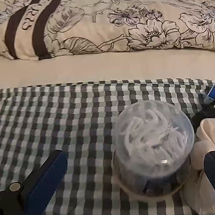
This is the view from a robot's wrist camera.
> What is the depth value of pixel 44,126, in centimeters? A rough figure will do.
Roughly 23cm.
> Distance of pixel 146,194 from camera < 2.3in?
no
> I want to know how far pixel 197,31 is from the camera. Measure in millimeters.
That's 290mm.
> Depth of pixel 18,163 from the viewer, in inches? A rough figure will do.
Somewhere near 8in.
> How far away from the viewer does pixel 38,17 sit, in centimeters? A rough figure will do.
Maybe 35cm.
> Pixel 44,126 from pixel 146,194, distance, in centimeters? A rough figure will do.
About 17cm.
